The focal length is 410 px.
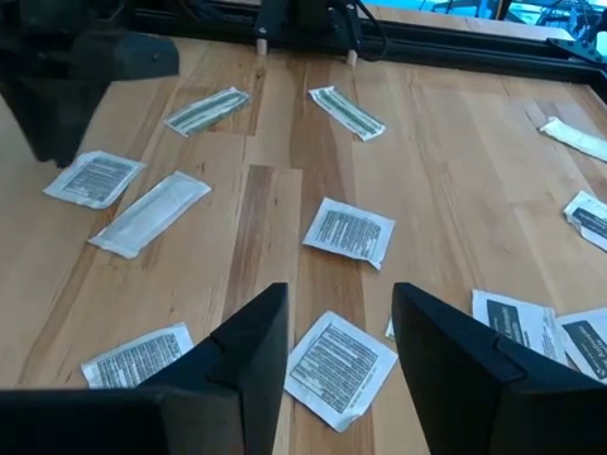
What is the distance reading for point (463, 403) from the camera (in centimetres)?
6.8

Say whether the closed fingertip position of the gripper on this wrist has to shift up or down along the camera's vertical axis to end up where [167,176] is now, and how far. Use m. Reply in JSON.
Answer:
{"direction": "up", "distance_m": 0.059}

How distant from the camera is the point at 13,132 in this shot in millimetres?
341

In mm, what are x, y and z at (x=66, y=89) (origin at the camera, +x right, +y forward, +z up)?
(-152, 263, 89)

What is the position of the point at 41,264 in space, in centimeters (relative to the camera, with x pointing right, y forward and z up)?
(-16.6, 25.9, -2.4)

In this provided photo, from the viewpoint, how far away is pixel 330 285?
27.2cm

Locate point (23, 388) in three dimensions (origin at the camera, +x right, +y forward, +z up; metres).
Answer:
(-0.144, 0.209, -0.083)

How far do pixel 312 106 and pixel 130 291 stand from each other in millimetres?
257

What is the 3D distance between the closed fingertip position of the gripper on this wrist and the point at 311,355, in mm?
138

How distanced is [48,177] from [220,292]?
0.17 metres

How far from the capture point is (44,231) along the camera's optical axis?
276mm

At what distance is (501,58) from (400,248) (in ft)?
1.15

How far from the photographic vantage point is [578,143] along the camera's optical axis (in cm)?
42.1

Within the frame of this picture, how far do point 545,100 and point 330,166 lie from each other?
0.30 m

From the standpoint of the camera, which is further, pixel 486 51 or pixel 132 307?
pixel 486 51

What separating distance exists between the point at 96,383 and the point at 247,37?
41.3cm

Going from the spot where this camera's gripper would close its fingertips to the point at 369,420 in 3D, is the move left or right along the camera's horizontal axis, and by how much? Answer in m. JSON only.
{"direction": "right", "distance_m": 0.024}

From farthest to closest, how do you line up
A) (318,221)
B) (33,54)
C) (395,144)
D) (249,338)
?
(395,144)
(318,221)
(33,54)
(249,338)

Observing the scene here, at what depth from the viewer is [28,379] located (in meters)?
0.21

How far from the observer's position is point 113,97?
39.0cm

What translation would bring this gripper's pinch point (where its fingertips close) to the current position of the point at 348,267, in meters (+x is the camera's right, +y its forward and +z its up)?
(0.020, 0.174, -0.009)

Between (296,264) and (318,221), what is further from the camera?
(318,221)

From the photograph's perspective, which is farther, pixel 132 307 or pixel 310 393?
pixel 132 307

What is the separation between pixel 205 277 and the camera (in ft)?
0.87

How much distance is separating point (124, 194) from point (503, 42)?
0.51 metres

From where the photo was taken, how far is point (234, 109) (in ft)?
1.30

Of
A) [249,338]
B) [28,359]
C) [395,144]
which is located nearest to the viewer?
[249,338]
